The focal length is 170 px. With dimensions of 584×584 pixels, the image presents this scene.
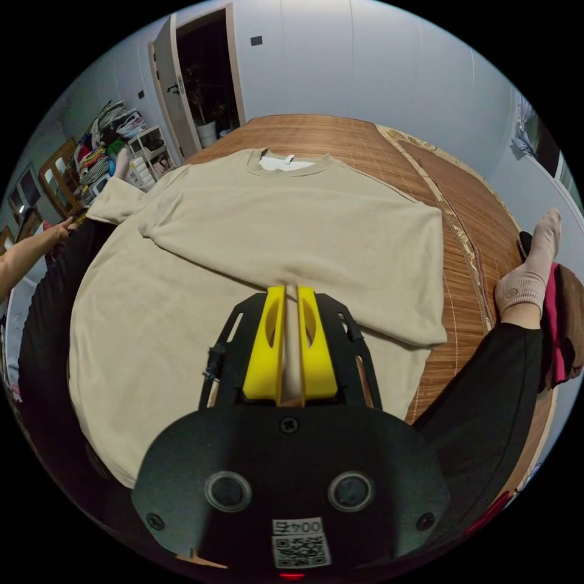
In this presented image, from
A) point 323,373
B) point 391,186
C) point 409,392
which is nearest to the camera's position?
point 323,373

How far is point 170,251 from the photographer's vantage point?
0.22m

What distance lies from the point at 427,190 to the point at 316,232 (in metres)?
0.38

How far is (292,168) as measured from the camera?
0.32 meters

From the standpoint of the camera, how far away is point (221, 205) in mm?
252

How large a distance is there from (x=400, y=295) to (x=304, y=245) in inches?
5.03

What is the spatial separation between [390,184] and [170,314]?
0.48 meters

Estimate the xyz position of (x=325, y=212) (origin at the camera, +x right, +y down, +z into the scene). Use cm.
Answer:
(4.8, -12.3, 23.1)

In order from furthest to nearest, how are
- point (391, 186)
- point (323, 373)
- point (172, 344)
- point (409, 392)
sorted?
point (391, 186), point (172, 344), point (409, 392), point (323, 373)

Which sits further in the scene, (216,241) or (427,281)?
(216,241)

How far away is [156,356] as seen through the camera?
161mm

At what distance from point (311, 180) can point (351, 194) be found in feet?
0.29

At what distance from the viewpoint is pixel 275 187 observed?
267 millimetres

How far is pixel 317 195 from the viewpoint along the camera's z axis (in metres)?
0.25

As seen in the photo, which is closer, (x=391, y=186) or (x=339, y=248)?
(x=339, y=248)

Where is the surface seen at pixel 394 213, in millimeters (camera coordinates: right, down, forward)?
(163, -133, 226)

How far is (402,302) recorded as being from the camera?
6.38 inches

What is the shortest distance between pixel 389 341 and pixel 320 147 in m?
0.56

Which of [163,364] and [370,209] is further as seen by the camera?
[370,209]

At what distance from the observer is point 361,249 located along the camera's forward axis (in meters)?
0.20

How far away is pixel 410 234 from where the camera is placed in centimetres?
20.3

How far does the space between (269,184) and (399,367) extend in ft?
1.18

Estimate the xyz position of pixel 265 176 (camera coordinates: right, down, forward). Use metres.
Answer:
(-0.058, -0.251, 0.305)
